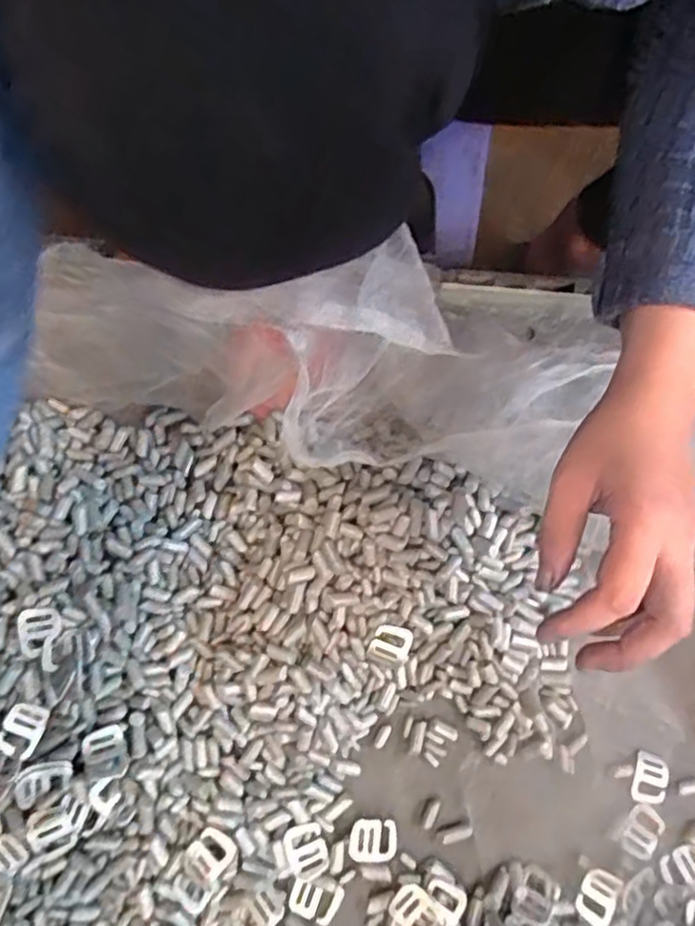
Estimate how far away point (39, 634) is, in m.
0.428
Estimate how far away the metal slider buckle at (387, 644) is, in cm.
44.4
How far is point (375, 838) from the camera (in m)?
0.431
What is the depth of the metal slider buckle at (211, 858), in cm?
41.9
